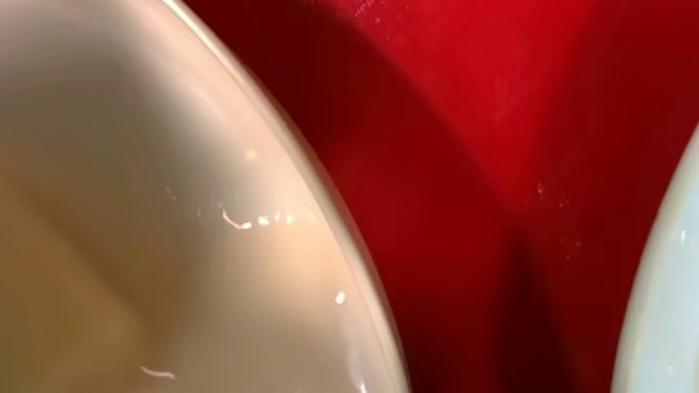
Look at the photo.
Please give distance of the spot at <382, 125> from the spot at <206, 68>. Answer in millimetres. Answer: Around 30mm.
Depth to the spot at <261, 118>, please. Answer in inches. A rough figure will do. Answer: Its depth is about 4in.
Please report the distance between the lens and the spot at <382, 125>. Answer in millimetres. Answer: I'd estimate 94mm.
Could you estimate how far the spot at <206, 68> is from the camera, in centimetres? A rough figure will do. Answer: Approximately 10cm.
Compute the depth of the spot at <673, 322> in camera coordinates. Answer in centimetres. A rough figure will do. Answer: 7cm, roughly.
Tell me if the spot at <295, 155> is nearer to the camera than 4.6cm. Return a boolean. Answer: false
